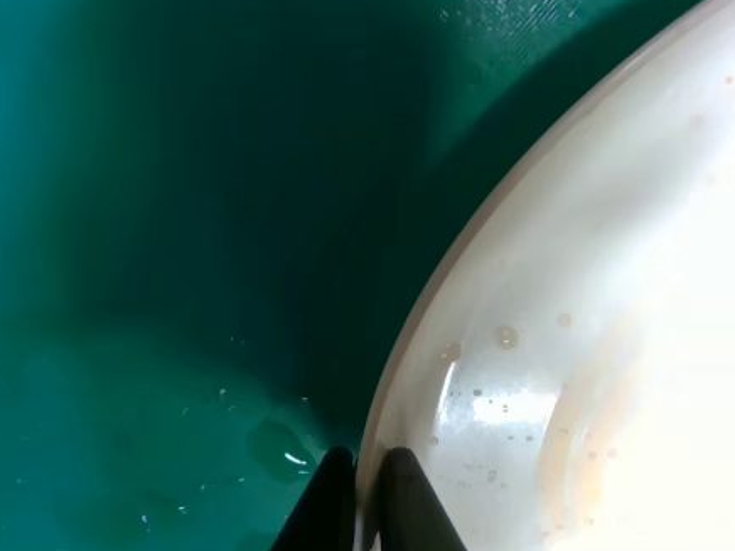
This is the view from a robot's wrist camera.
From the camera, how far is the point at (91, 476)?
10.7 cm
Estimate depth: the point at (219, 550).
11.5 cm
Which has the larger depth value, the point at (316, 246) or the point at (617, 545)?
The point at (617, 545)
